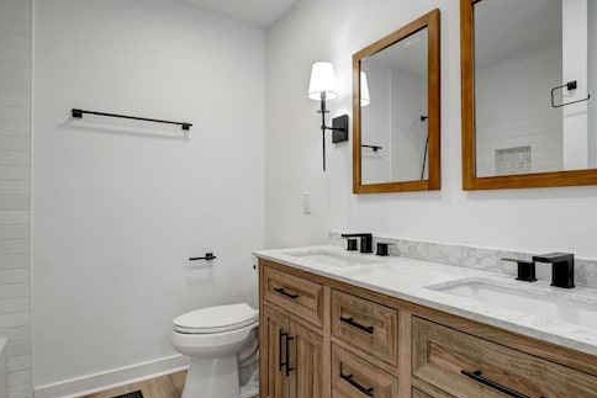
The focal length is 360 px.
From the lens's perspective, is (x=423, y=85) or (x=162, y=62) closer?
(x=423, y=85)

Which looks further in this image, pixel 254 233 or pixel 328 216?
pixel 254 233

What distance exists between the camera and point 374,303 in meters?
1.12

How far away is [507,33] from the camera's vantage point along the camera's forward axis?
4.39 ft

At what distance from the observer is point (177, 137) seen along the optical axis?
8.60 feet

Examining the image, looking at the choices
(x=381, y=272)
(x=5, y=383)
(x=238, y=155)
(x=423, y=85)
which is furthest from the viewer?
(x=238, y=155)

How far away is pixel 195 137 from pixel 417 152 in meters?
1.67

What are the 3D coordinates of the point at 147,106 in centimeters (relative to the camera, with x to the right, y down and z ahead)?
(-103, -63, 253)

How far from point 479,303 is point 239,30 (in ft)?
8.93

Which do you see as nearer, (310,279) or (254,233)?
(310,279)

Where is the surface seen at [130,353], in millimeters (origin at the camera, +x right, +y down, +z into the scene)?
(-1108, 1019, 2421)

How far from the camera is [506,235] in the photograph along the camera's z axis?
1.32 metres

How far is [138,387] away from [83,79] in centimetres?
198

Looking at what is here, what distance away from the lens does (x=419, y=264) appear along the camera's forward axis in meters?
1.52

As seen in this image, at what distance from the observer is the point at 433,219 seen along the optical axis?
1602 mm

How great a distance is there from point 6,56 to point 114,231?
3.77 ft

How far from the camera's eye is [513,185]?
1292 mm

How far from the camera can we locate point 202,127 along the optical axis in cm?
272

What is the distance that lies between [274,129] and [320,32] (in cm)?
80

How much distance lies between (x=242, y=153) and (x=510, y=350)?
2.41 metres

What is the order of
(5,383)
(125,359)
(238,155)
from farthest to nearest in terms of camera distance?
(238,155) > (125,359) > (5,383)

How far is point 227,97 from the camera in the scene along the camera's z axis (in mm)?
2829

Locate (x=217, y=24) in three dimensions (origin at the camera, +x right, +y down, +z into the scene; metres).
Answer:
(-0.61, -1.33, 2.79)
